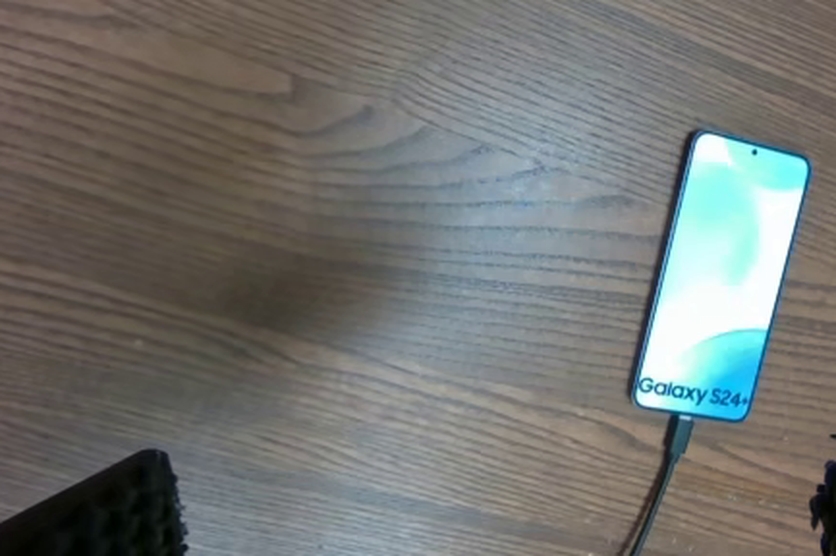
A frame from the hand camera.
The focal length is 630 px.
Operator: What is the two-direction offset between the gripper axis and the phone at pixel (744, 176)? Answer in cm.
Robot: 14.3 cm to the right; 3.5 cm down.
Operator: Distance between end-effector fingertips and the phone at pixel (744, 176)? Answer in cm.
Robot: Roughly 29.6 cm.
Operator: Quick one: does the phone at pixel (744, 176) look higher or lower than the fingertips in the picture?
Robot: Higher.
